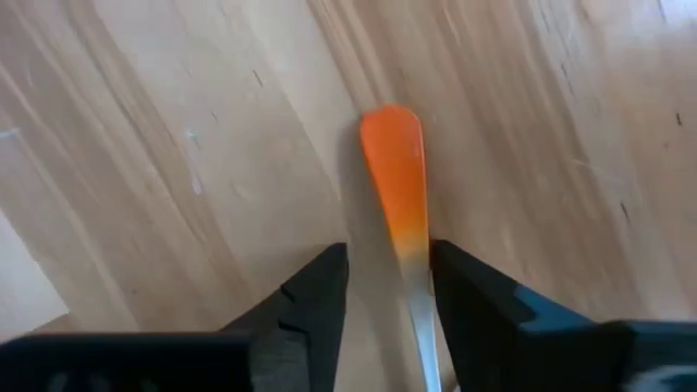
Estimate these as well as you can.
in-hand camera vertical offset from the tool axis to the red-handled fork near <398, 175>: 2.7 cm up
